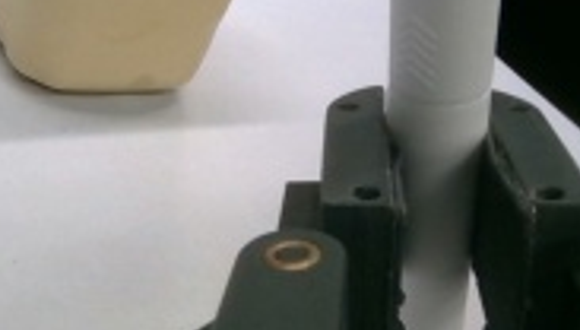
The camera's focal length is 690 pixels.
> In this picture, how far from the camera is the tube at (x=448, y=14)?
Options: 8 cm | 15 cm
8 cm
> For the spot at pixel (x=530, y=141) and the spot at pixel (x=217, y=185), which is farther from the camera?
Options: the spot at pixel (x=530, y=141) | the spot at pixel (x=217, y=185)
the spot at pixel (x=217, y=185)
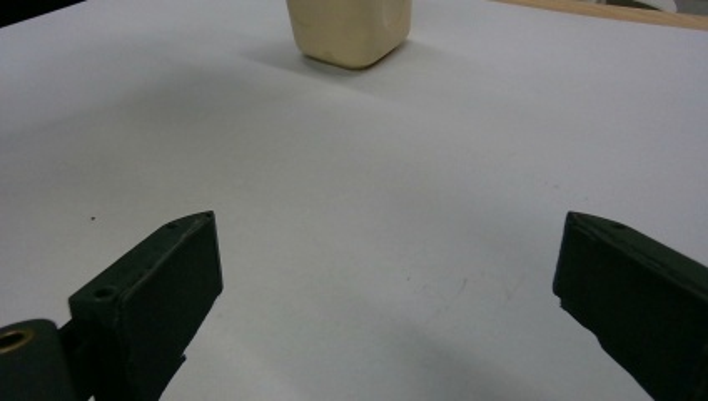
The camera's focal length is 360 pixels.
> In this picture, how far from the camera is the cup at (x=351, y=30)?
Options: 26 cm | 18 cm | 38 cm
26 cm
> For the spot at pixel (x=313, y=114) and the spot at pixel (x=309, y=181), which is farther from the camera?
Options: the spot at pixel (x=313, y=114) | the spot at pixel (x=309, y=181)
the spot at pixel (x=313, y=114)
